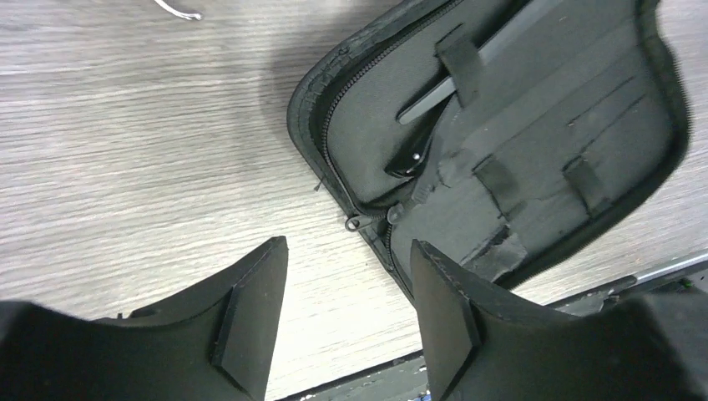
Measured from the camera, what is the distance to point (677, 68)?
216 millimetres

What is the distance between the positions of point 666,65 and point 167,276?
0.311 metres

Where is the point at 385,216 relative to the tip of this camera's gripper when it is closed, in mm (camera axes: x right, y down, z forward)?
(21, -10, 58)

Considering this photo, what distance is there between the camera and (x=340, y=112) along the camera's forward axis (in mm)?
161

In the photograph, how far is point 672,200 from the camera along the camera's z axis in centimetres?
33.8

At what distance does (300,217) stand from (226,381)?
0.406ft

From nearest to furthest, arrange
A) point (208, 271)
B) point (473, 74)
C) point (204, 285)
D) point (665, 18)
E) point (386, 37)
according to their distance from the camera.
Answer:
point (204, 285) < point (386, 37) < point (473, 74) < point (208, 271) < point (665, 18)

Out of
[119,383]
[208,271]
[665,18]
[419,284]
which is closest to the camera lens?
[119,383]

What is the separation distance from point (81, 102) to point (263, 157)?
0.242 feet

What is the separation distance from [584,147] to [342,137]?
16.7 centimetres

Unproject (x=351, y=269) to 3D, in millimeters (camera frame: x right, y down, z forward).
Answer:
(-1, 43, 230)

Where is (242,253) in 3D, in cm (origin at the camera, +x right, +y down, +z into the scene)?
(-6.0, 2.8, 19.5)

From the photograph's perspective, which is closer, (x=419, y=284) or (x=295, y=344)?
(x=419, y=284)

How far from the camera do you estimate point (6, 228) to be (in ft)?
0.489

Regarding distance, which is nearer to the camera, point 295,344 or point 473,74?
point 473,74

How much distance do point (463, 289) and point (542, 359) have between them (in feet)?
0.123

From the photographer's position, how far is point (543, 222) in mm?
240

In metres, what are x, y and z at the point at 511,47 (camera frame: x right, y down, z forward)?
(0.082, -0.080, 0.186)

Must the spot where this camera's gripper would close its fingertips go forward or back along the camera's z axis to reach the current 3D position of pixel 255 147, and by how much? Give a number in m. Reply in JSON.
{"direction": "forward", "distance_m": 0.022}

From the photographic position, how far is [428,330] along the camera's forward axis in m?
0.113

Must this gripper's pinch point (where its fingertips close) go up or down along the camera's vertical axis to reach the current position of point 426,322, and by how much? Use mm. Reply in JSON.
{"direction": "down", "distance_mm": 21}

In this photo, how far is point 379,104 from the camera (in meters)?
0.168

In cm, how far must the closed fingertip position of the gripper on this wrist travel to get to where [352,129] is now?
5.6

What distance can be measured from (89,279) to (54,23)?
4.40 inches

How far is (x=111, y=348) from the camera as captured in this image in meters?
0.046

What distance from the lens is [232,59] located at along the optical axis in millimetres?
151

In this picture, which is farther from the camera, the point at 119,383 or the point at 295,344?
the point at 295,344
